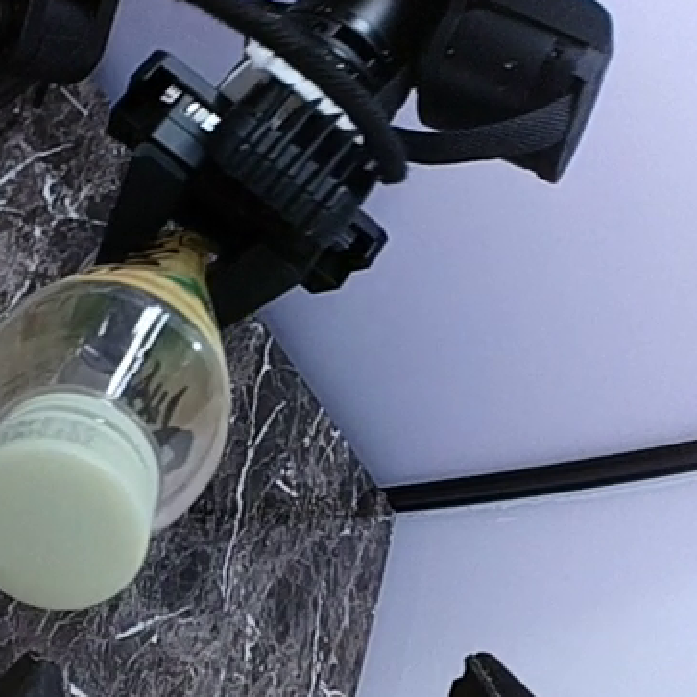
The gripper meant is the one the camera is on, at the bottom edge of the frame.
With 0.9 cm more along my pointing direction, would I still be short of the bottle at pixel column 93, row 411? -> yes
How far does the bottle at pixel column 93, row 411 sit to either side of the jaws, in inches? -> left: 1.0
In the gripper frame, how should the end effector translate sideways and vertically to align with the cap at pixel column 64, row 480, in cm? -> left: 2.7 and up: 3.5
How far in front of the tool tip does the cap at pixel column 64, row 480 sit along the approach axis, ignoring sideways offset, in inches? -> 0.3
